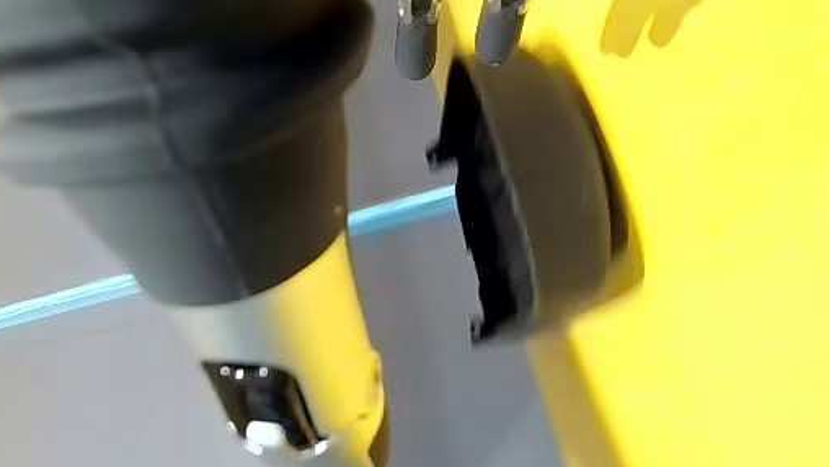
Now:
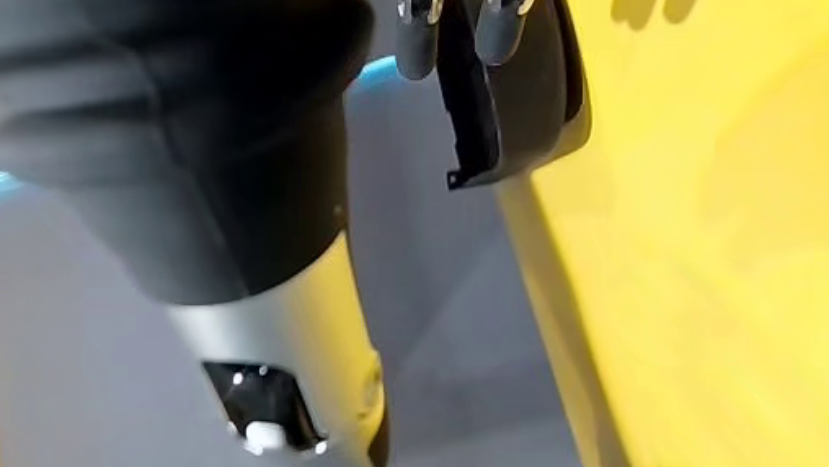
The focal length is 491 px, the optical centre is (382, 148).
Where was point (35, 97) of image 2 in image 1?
on the gripper
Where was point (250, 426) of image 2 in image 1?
on the gripper
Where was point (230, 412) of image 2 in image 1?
on the gripper
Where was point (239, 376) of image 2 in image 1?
on the gripper
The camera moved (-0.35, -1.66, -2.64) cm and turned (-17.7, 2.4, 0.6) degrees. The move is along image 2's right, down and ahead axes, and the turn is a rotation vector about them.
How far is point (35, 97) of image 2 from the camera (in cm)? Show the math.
In image 1: it moves with the camera, so can't triangulate
Depth ~ 5.8 cm
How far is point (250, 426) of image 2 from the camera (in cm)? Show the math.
In image 1: it moves with the camera, so can't triangulate
Depth ~ 10.9 cm
